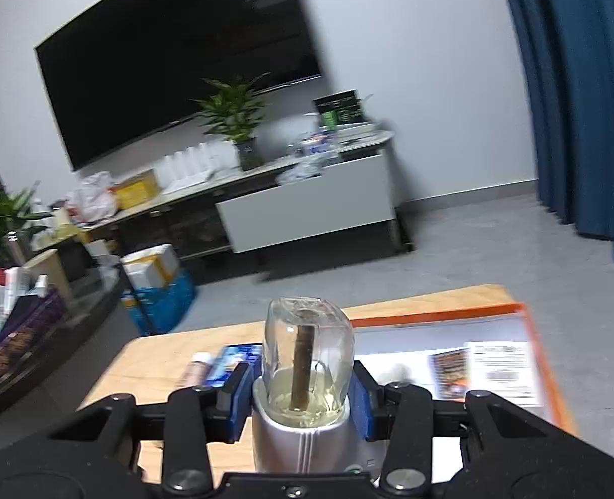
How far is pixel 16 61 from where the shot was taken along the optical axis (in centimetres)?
143.5

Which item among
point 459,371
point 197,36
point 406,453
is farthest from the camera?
point 197,36

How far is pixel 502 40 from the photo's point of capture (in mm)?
1247

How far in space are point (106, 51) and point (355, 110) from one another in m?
1.193

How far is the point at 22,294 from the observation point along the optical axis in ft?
1.876

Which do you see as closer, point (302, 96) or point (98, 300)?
point (98, 300)

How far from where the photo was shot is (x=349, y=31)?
1353mm

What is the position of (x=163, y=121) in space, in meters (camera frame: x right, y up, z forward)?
(-0.640, 0.590, 1.534)

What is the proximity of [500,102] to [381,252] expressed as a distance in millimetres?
861

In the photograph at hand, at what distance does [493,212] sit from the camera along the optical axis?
1480mm

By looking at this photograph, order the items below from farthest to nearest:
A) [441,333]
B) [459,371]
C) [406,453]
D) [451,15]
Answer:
[451,15], [441,333], [459,371], [406,453]

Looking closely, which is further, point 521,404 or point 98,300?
point 98,300

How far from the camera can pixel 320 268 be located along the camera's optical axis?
4.718 feet

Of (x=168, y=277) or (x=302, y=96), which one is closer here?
(x=168, y=277)

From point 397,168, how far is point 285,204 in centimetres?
62.1

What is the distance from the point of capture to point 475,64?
1324 mm

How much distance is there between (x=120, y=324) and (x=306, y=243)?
104.5 centimetres

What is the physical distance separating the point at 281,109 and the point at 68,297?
1187 mm

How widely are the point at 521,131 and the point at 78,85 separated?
2.090 meters

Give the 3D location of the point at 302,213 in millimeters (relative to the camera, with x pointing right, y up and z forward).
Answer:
(-14, 120, 1258)

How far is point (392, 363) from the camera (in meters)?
0.346

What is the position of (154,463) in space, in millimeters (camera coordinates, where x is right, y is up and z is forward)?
(-151, -208, 302)

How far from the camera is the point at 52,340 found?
0.500m
